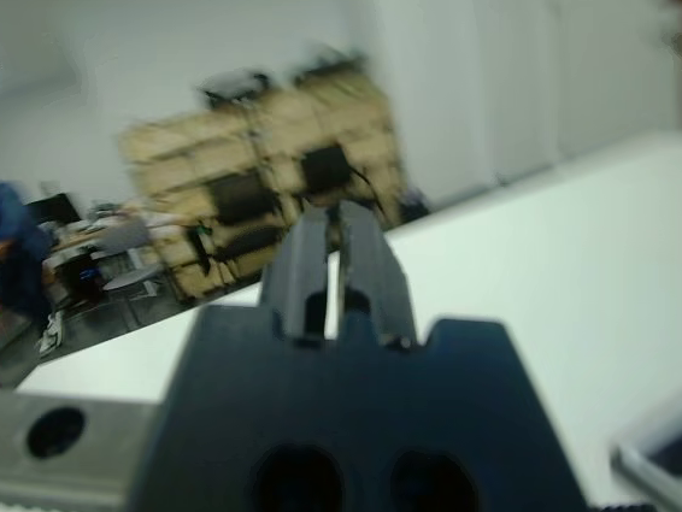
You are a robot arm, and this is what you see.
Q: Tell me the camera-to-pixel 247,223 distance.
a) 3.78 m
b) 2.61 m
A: b) 2.61 m
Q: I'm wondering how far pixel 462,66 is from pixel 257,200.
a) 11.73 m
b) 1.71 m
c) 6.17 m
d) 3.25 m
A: b) 1.71 m
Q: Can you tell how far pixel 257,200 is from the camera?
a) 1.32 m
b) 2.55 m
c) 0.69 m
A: b) 2.55 m
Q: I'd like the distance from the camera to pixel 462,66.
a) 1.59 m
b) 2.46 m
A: b) 2.46 m
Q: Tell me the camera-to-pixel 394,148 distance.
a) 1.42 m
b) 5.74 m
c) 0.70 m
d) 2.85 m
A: d) 2.85 m
